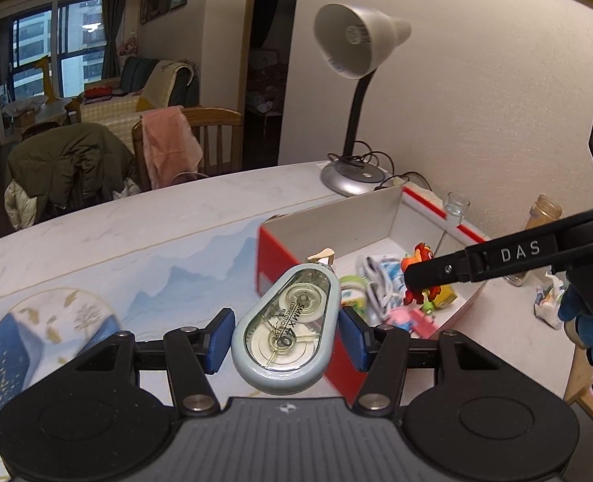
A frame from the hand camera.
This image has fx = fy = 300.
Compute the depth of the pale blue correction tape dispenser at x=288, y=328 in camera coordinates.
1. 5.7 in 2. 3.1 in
1
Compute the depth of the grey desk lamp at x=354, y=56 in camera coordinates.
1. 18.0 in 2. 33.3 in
1
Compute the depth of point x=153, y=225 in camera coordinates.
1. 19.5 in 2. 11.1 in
1
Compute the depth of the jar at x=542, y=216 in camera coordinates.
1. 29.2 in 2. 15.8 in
2
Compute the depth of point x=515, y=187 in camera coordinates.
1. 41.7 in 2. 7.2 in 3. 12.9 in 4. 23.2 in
4
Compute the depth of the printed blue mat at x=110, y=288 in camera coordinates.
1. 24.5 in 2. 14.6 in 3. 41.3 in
2
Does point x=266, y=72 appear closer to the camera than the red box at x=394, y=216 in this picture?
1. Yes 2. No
2
